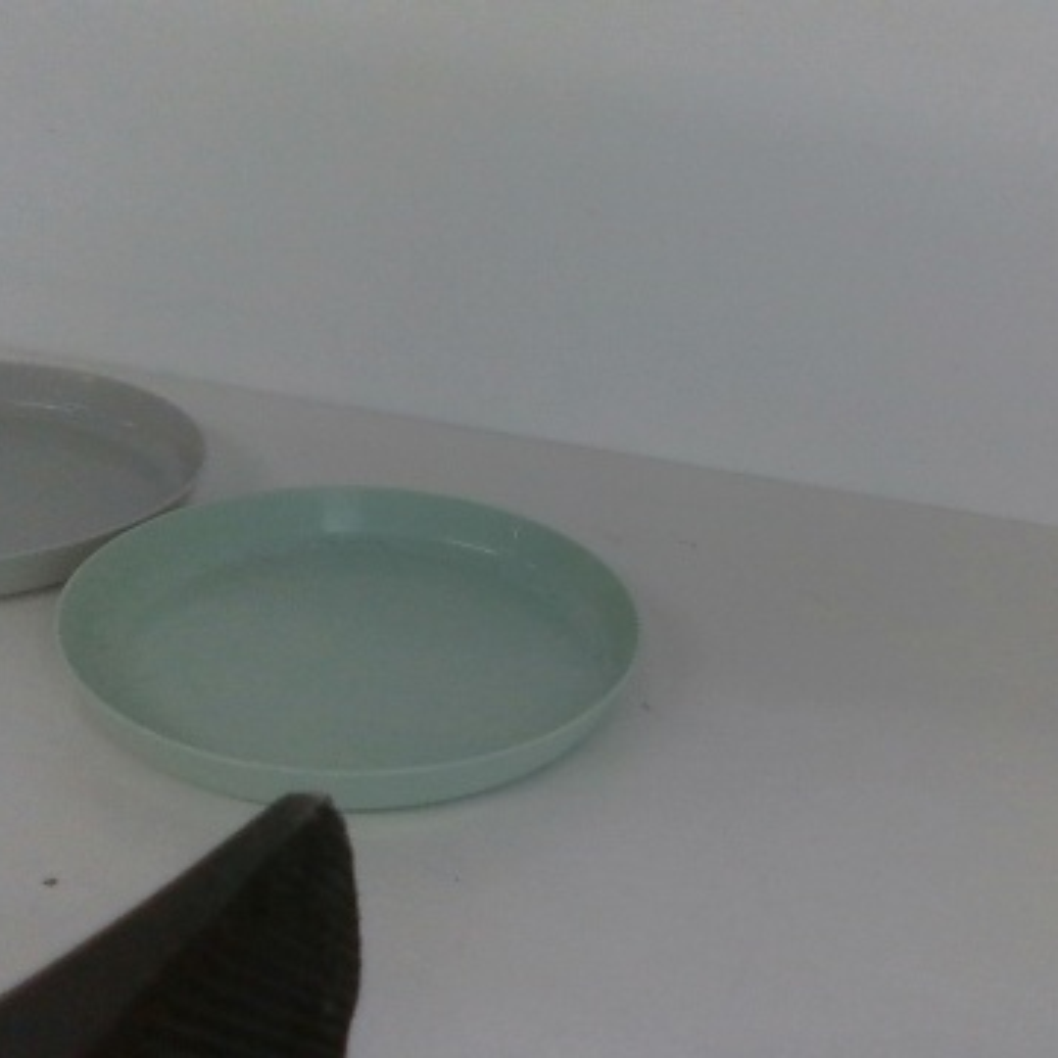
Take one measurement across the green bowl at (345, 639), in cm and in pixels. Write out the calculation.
Physical span ≈ 18.0 cm
Opposite edges: (63, 648), (636, 648)
Span in the image = 636 - 63 = 573 px
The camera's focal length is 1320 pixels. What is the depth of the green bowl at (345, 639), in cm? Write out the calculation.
Distance from the camera = focal length × physical span / span in the image = 1320 × 18.0 / 573 = 41.5 cm
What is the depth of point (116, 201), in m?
0.624
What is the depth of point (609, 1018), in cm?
31.8
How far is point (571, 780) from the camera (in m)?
0.403
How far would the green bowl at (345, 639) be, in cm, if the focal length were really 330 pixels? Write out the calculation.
Distance from the camera = focal length × physical span / span in the image = 330 × 18.0 / 573 = 10.4 cm
